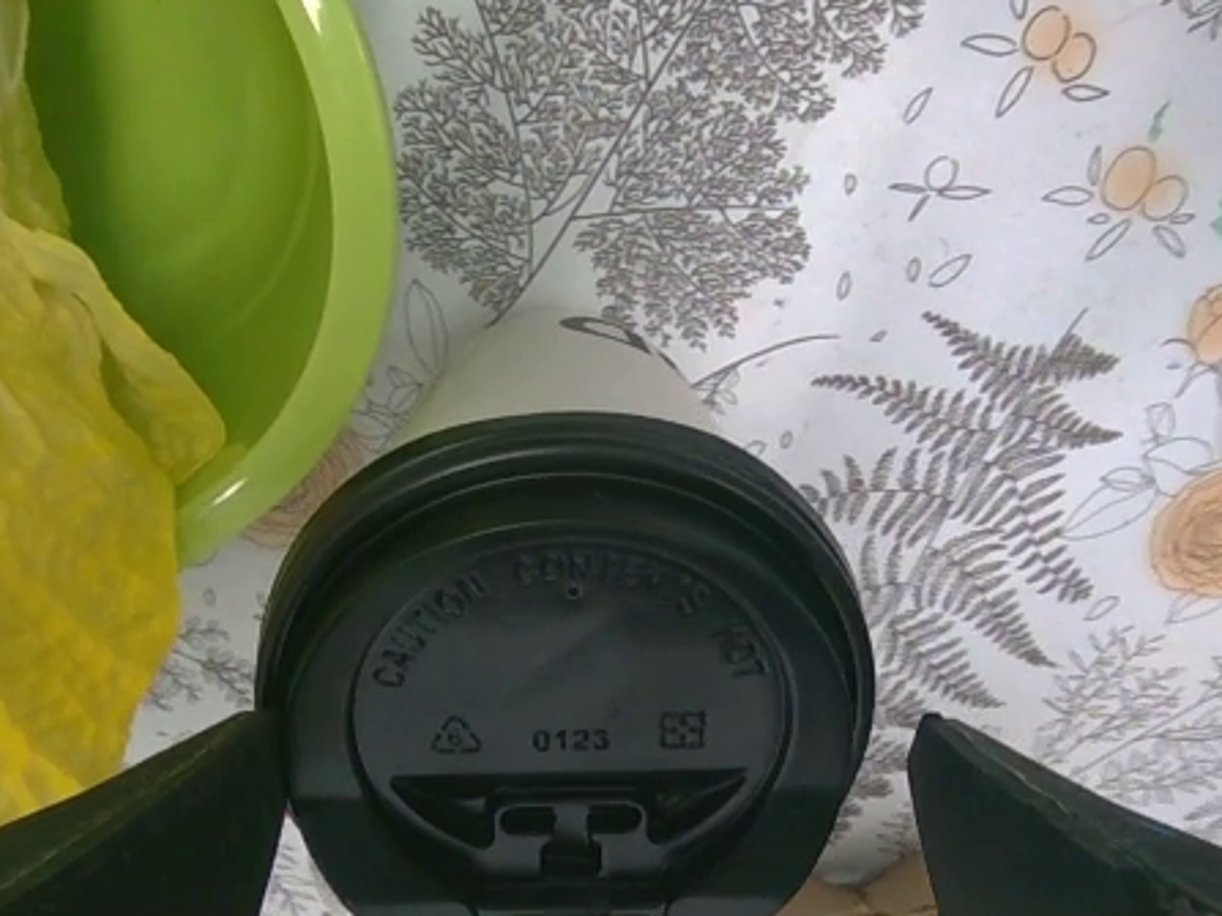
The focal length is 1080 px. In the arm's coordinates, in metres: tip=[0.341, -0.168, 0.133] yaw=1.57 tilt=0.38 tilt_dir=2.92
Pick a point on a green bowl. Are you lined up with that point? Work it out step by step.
Green bowl: at (203, 77)
Spot straight below the gripper: (600, 738)
Gap right in the picture ~ -0.067 m
Gap up in the picture ~ 0.078 m
Picture right, in the arm's axes = (cos(yaw), sin(yaw)) = (cos(1.57), sin(1.57)) = (0.001, 1.000)
Picture up, in the arm's axes = (-sin(yaw), cos(yaw)) = (-1.000, 0.001)
Move = gap right * picture right + gap up * picture up = -0.067 * (0.001, 1.000) + 0.078 * (-1.000, 0.001) = (-0.078, -0.067) m
New position = tip + move = (0.341, -0.168) + (-0.078, -0.067) = (0.263, -0.235) m
Distance to move = sqrt((-0.078)**2 + (-0.067)**2) = 0.103 m
Lined up (within 0.02 m)? 0.103 >= 0.02, so no
